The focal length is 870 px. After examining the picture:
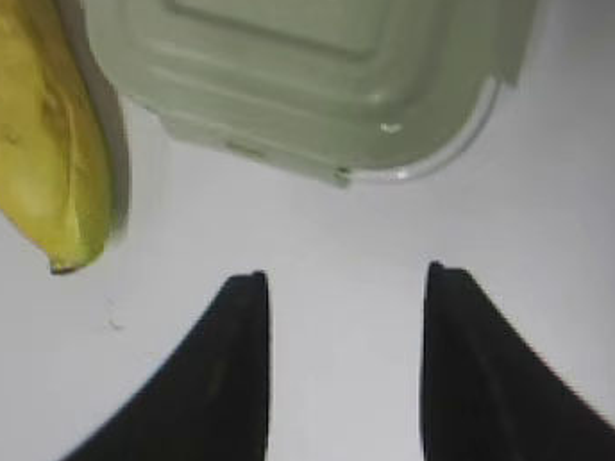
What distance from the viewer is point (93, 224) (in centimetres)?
25.8

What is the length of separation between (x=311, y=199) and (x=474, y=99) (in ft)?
0.257

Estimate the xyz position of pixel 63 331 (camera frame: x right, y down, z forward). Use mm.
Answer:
(-76, 31, 283)

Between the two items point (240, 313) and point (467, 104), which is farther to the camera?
point (467, 104)

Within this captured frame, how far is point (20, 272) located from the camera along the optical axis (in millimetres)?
288

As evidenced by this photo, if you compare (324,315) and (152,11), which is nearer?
(152,11)

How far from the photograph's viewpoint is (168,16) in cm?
20.6

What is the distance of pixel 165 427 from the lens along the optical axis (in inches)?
3.27

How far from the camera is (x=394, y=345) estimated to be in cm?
25.2

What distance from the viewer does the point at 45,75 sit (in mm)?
251

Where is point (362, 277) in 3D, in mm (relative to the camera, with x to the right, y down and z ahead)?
(16, 14, 255)

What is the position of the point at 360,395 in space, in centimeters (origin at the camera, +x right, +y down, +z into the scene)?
(1.5, 4.7, 25.5)

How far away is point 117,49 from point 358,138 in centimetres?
6.4

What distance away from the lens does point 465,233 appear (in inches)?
9.66

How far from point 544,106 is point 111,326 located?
14.6 cm

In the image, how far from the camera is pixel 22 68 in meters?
0.249

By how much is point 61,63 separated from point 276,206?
2.97 inches

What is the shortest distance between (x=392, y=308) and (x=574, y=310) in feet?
0.165

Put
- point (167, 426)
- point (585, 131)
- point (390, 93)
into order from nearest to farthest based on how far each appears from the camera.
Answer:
point (167, 426) < point (390, 93) < point (585, 131)

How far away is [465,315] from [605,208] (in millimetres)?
147

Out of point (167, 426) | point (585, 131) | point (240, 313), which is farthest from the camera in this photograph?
point (585, 131)

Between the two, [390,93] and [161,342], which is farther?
[161,342]

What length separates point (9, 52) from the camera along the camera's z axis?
249mm
